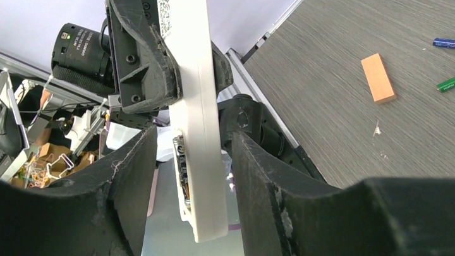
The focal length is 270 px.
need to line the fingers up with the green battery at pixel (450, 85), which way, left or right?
right
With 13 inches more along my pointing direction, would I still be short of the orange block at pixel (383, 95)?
no
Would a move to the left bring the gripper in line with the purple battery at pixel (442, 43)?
no
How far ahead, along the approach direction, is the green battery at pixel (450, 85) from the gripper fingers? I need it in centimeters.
14.6
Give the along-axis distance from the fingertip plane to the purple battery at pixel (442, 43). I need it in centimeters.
20.3
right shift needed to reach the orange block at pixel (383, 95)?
yes
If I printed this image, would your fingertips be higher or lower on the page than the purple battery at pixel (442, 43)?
lower
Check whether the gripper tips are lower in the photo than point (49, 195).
no
